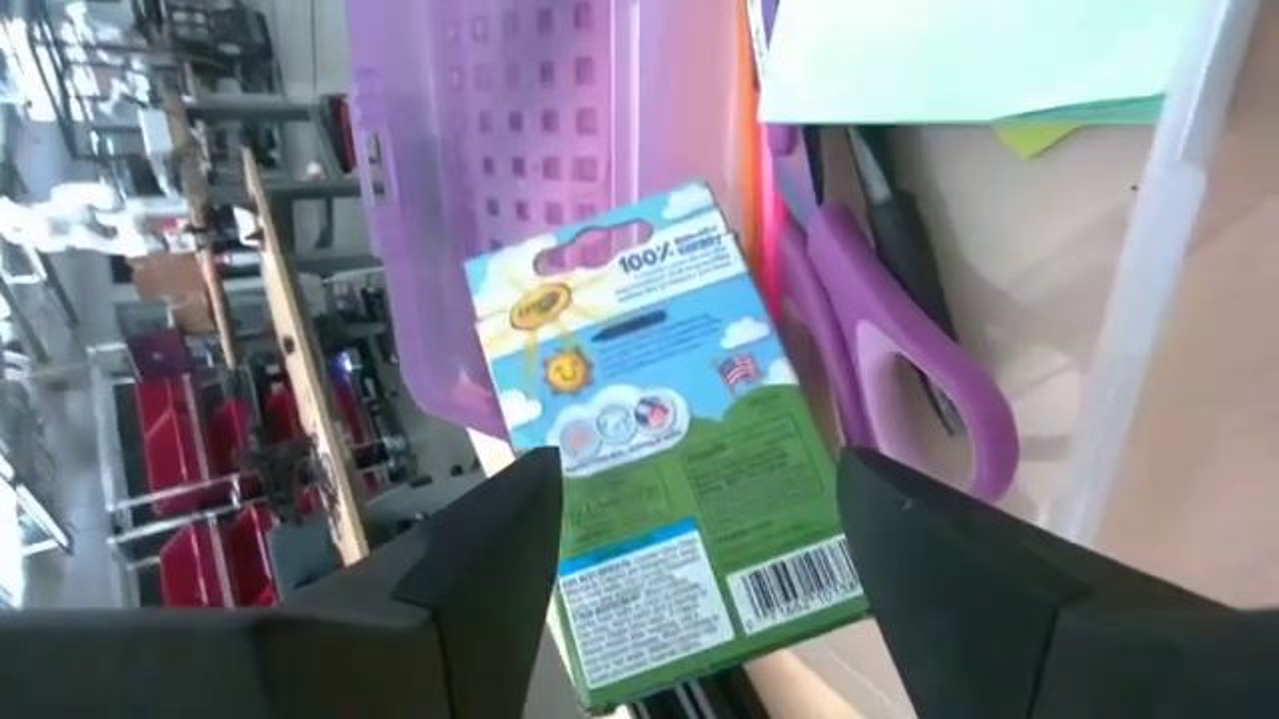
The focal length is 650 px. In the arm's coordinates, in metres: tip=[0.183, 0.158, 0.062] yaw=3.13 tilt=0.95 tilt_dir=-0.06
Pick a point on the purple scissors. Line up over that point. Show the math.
Purple scissors: at (892, 354)
Spot straight below the gripper: (947, 389)
Gap right in the picture ~ -0.006 m
Gap up in the picture ~ 0.010 m
Picture right, in the arm's axes = (cos(yaw), sin(yaw)) = (cos(3.13), sin(3.13)) = (-1.000, 0.012)
Picture up, in the arm's axes = (-sin(yaw), cos(yaw)) = (-0.012, -1.000)
Move = gap right * picture right + gap up * picture up = -0.006 * (-1.000, 0.012) + 0.010 * (-0.012, -1.000) = (0.006, -0.010) m
New position = tip + move = (0.183, 0.158) + (0.006, -0.010) = (0.189, 0.148) m
Length of the move = sqrt(0.006**2 + (-0.010)**2) = 0.012 m
Lined up to begin with (within 0.02 m)? 0.012 < 0.02, so yes
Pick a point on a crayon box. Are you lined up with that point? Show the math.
Crayon box: at (660, 432)
Spot straight below the gripper: (947, 389)
Gap right in the picture ~ -0.034 m
Gap up in the picture ~ -0.008 m
Picture right, in the arm's axes = (cos(yaw), sin(yaw)) = (cos(3.13), sin(3.13)) = (-1.000, 0.012)
Picture up, in the arm's axes = (-sin(yaw), cos(yaw)) = (-0.012, -1.000)
Move = gap right * picture right + gap up * picture up = -0.034 * (-1.000, 0.012) + (-0.008) * (-0.012, -1.000) = (0.034, 0.008) m
New position = tip + move = (0.183, 0.158) + (0.034, 0.008) = (0.217, 0.166) m
Length of the move = sqrt(0.034**2 + 0.008**2) = 0.035 m
Lined up (within 0.02 m)? 0.035 >= 0.02, so no
